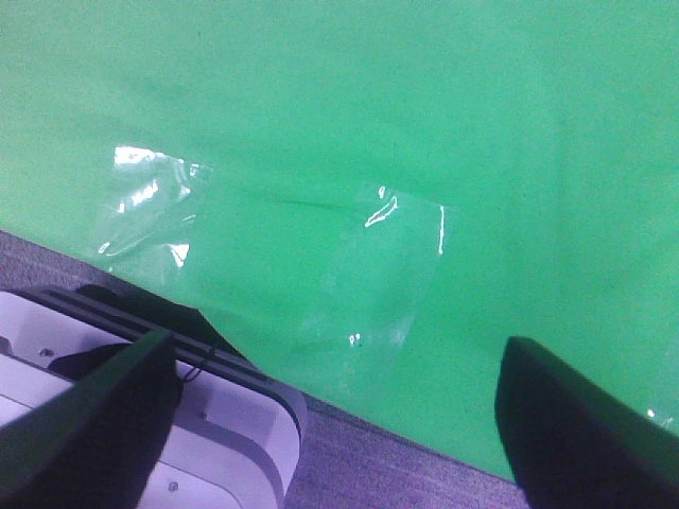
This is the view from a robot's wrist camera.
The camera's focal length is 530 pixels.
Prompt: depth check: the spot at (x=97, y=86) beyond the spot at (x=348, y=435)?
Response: no

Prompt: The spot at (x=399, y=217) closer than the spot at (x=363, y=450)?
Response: yes

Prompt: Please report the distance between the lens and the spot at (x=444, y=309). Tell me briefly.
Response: From the lens, the spot at (x=444, y=309) is about 0.315 metres away.

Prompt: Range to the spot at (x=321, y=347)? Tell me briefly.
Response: The depth of the spot at (x=321, y=347) is 0.320 metres.

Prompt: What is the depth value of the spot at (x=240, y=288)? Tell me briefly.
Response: Measured from the camera, the spot at (x=240, y=288) is 0.323 metres away.

